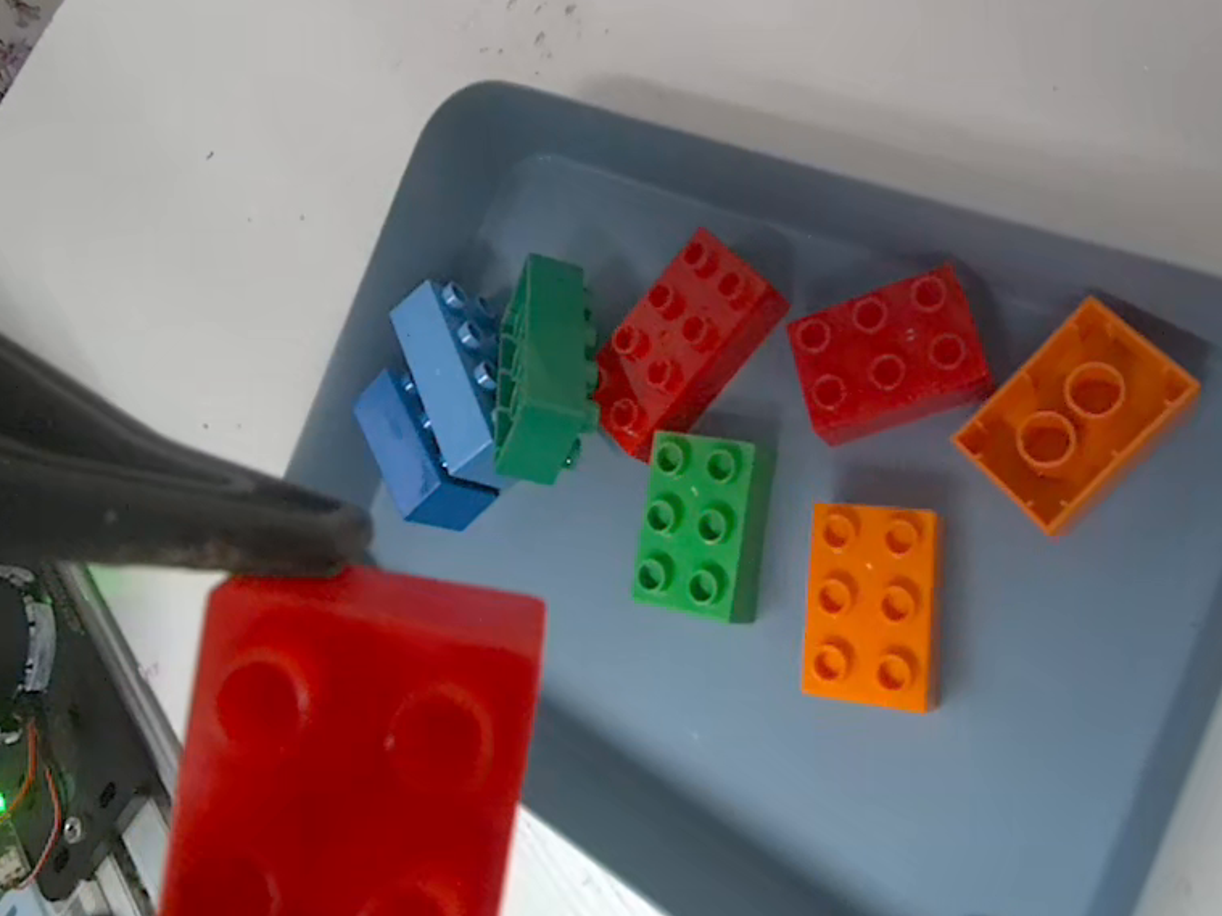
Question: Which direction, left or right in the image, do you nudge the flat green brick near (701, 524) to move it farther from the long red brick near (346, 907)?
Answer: right

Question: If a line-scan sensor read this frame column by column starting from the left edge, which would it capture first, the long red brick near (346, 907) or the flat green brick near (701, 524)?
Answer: the long red brick

